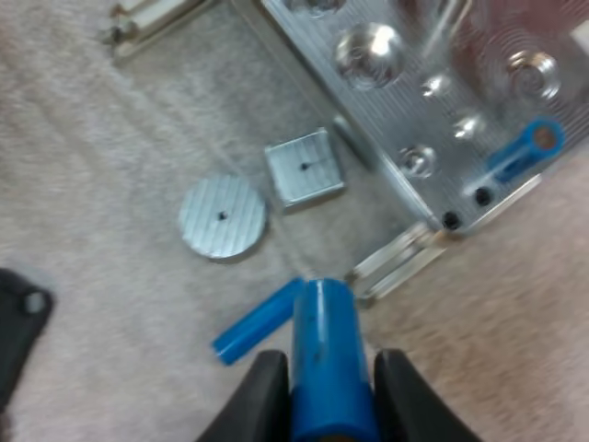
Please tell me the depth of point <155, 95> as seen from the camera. 0.367 m
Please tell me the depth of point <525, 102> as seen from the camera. 0.315 m
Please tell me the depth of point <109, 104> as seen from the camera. 0.364 m
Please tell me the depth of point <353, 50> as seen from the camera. 0.318 m
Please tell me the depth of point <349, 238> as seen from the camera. 0.356 m
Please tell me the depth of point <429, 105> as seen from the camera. 0.312 m
